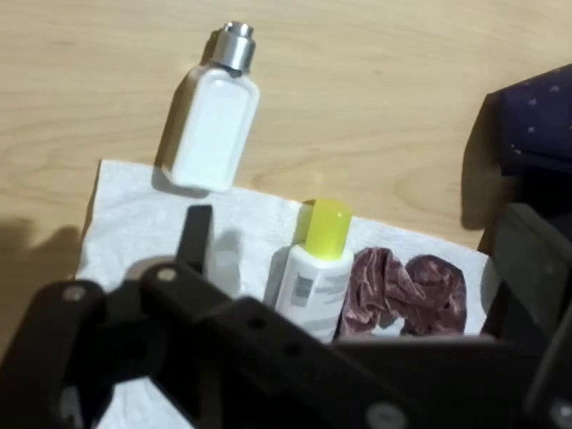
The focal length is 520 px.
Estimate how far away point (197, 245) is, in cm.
12.9
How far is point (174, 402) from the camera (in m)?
0.111
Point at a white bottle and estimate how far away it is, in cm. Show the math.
Position in the image: (218, 122)
Edges: (189, 189), (239, 23)
Apparent span = √((239 − 189)² + (189 − 23)²) = 173 px
Actual span ≈ 8.2 cm
Depth = focal length × actual span ÷ apparent span = 520 × 8.2 ÷ 173 = 24.6 cm
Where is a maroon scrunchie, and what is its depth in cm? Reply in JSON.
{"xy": [407, 289], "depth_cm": 31.1}
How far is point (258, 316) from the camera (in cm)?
9.4
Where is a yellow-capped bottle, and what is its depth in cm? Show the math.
Position in the image: (318, 272)
Edges: (287, 258), (349, 276)
Apparent span = √((349 − 287)² + (276 − 258)²) = 65 px
Actual span ≈ 3.6 cm
Depth = focal length × actual span ÷ apparent span = 520 × 3.6 ÷ 65 = 28.8 cm
